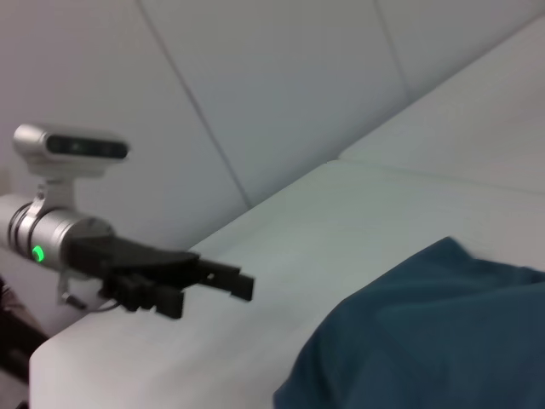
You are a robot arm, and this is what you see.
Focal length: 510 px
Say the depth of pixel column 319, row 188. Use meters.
Depth: 0.85 m.
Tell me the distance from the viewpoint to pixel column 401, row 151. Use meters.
Looks like 0.82 m.
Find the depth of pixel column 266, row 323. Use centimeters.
I'd estimate 58 cm.
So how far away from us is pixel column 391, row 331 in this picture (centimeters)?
About 46 cm from the camera.
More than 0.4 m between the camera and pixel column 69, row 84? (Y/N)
Y.
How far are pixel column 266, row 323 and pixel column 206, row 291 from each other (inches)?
I get 6 in.
